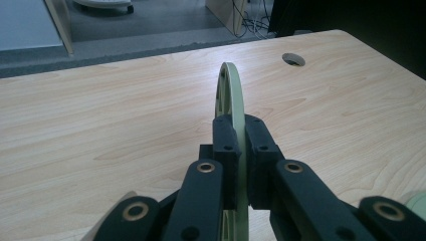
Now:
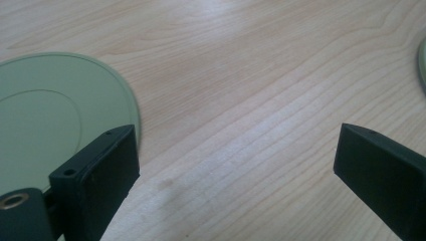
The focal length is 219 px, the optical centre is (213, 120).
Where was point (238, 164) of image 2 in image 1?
out of view
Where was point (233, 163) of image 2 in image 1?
out of view
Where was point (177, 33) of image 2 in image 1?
hidden
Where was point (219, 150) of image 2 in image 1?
out of view
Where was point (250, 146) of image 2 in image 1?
out of view
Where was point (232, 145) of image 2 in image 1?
out of view
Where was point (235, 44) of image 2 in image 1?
hidden
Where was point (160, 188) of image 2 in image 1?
out of view
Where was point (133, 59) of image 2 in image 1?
hidden
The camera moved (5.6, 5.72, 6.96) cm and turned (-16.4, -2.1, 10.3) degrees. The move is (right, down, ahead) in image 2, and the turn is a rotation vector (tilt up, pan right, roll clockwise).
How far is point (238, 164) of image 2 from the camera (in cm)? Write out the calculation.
In image 1: out of view, so can't triangulate
Depth by eye ≈ 14.6 cm
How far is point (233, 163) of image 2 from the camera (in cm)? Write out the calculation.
In image 1: out of view, so can't triangulate
Depth by eye ≈ 14.6 cm
